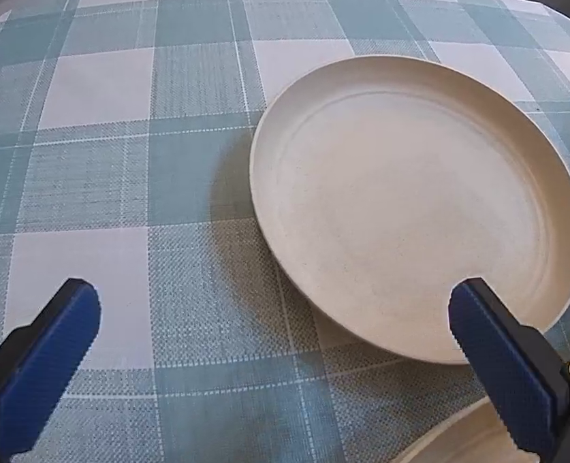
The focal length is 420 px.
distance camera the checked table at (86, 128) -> 23.2 centimetres
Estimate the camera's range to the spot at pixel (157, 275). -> 19.4 centimetres
